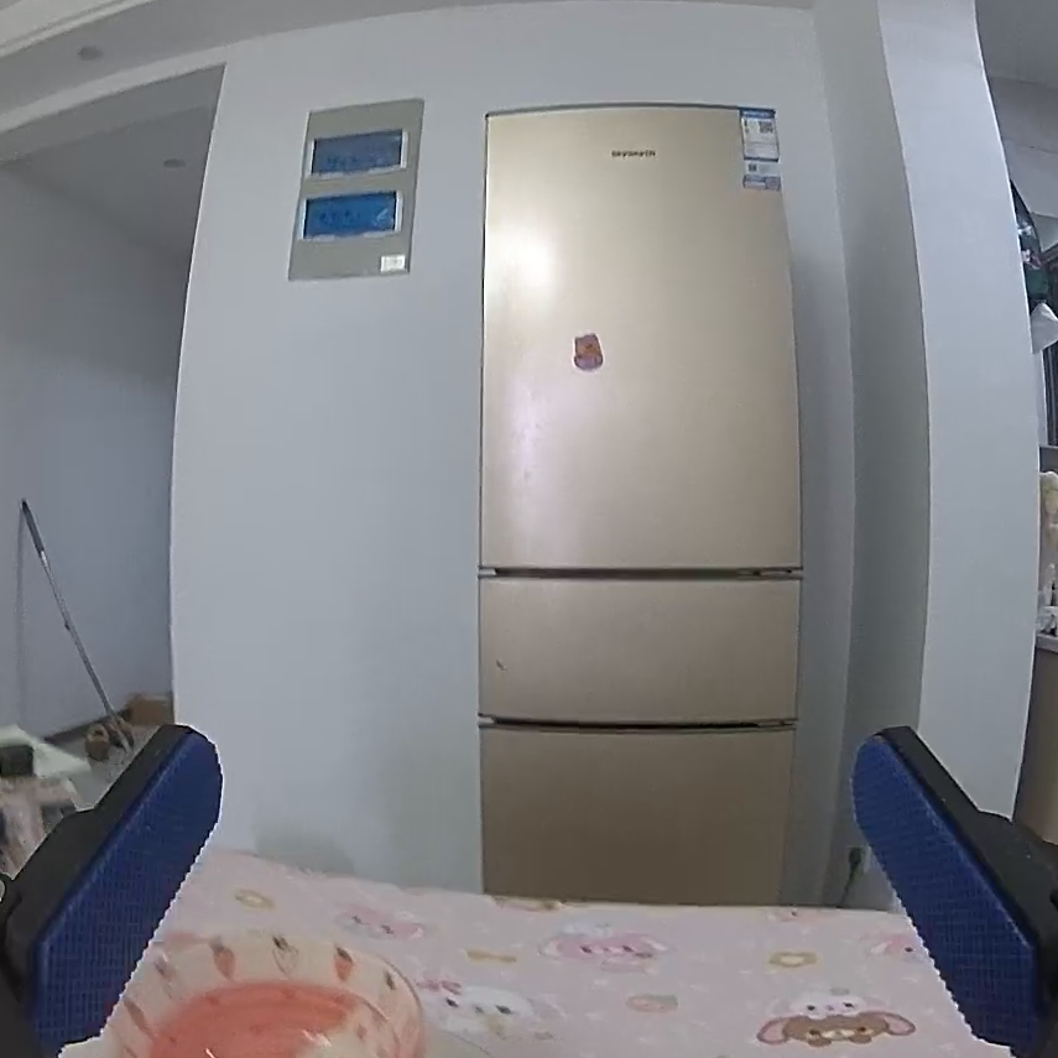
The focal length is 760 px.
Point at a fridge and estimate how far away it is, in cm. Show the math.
Location: (639, 470)
Edges: (480, 504), (798, 504)
Size in the image = 798 − 480 = 318 px
Actual size ≈ 50.2 cm
Depth = focal length × actual size ÷ size in the image = 760 × 50.2 ÷ 318 = 120.0 cm
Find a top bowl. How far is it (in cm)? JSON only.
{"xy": [275, 1046], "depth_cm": 25.8}
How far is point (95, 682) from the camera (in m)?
2.85
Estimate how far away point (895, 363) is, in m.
1.35
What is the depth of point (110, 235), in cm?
296.5
